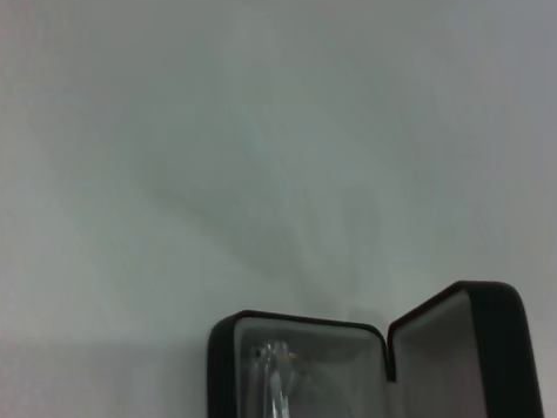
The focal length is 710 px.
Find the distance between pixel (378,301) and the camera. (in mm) 249 mm
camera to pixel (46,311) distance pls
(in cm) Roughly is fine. 19 cm
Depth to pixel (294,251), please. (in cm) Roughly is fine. 24 cm
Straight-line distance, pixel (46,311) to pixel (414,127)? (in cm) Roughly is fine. 16 cm
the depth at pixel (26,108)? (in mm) 204 mm
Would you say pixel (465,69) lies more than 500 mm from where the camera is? nope
